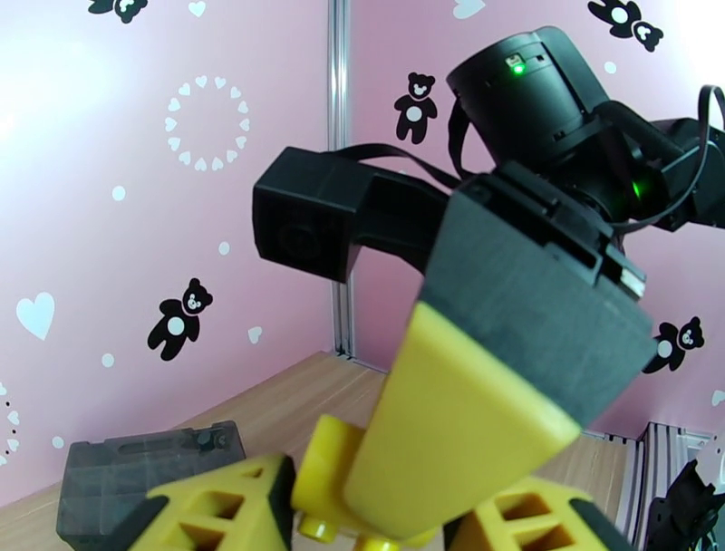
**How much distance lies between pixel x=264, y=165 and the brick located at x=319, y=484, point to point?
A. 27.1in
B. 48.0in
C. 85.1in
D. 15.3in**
A

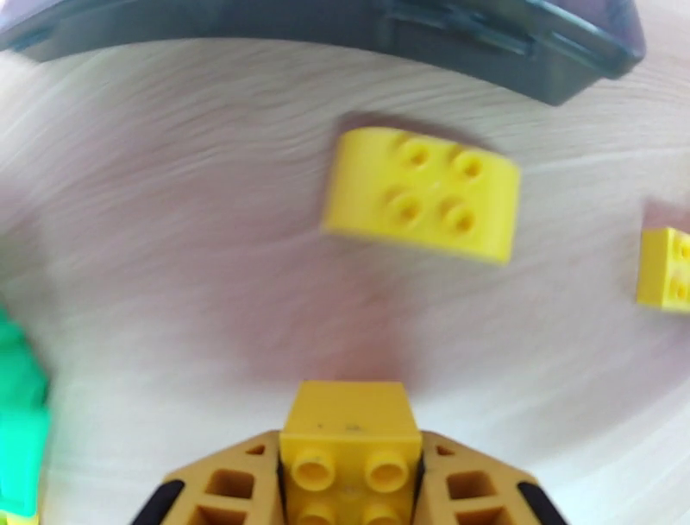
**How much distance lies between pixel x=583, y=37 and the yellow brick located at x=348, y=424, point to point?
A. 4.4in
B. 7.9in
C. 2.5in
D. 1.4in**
A

